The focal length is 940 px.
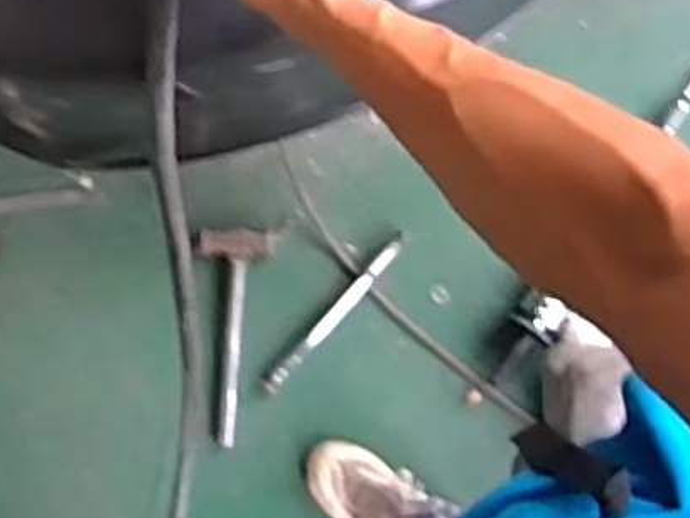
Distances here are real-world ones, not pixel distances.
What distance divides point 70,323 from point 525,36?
0.843 m

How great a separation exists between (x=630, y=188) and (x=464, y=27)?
70.0 centimetres

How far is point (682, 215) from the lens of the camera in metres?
0.357

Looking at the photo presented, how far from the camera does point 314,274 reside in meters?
1.463

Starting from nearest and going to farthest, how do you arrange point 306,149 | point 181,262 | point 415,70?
1. point 415,70
2. point 181,262
3. point 306,149

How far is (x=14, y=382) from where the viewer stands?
1499mm

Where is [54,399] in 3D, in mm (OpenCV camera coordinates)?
(-443, 211, 1504)

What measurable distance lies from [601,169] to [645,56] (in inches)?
46.23

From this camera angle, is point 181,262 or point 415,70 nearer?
point 415,70

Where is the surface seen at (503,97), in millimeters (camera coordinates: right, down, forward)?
(72, -73, 413)

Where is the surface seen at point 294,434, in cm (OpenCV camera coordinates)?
(-7.3, 26.2, 146.3)

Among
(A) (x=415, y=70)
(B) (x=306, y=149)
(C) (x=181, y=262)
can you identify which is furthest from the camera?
(B) (x=306, y=149)

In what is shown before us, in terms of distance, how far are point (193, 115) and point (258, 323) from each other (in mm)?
329

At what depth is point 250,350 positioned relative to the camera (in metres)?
1.450

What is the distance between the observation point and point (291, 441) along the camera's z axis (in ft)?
4.793

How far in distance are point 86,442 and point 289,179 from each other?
512 mm

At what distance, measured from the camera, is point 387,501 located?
1363mm

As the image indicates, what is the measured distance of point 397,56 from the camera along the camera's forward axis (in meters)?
0.455

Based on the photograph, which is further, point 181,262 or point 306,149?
point 306,149

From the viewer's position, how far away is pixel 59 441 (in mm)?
1502

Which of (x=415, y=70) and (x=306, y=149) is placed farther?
(x=306, y=149)

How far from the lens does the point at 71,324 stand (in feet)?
4.936

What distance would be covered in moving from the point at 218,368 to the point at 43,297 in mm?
302
